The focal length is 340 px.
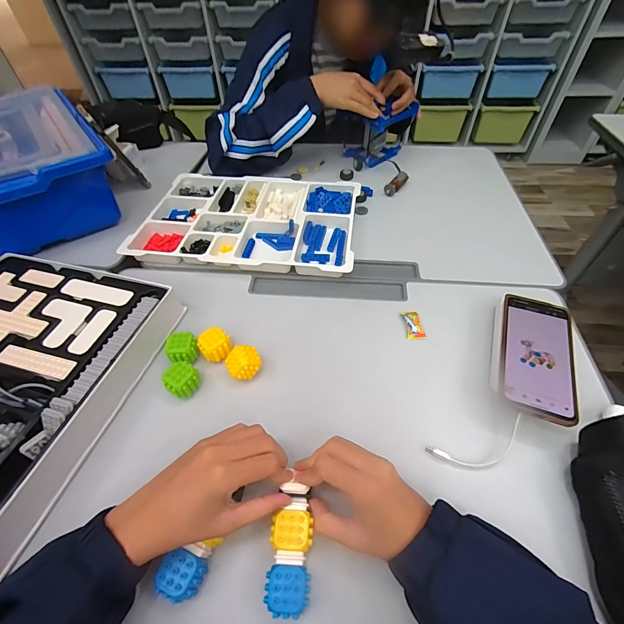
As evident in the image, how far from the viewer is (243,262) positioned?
55.0 centimetres

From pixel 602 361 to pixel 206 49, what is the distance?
2307 mm

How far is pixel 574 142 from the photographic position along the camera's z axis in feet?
6.657

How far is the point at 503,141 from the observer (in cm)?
197.1

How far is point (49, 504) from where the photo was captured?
1.095 ft

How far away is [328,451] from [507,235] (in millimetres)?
531

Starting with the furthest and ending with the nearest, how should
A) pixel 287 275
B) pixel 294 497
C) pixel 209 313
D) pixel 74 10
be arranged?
pixel 74 10
pixel 287 275
pixel 209 313
pixel 294 497

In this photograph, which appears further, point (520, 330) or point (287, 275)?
point (287, 275)

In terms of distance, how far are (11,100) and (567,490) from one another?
1.140m

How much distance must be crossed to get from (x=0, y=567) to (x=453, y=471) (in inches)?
16.80

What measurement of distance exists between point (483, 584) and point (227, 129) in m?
0.772

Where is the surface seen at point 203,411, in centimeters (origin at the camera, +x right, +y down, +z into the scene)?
(-12.8, 11.7, 39.8)

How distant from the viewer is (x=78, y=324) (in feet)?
1.411

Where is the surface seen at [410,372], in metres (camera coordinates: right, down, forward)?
(0.126, 0.078, 0.431)

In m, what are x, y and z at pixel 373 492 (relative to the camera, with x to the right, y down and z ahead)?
(0.049, 0.146, 0.272)

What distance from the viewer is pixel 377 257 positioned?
60.0 cm

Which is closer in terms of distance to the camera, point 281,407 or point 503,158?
point 281,407

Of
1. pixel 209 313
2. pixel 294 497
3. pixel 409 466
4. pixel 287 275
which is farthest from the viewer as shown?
pixel 287 275

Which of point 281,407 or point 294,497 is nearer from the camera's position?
point 294,497

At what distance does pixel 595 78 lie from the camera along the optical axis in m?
1.773

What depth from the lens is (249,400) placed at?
0.409 metres

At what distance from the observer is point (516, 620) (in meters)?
0.229

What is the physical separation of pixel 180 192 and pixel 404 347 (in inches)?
21.34
